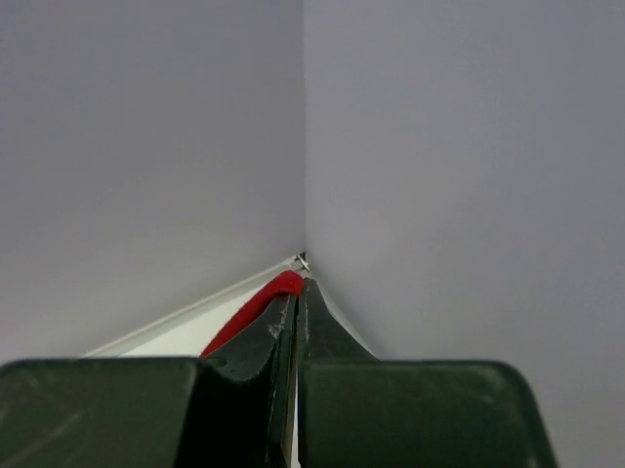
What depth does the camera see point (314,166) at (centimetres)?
About 66.5 centimetres from the camera.
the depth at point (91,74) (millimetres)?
429 millimetres from the camera.
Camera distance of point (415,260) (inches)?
20.4 inches, roughly.
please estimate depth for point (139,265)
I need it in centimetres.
Somewhere near 64.2 centimetres.
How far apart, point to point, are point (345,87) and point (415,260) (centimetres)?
Looks like 24.7 centimetres.
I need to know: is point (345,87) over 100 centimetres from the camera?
Nope
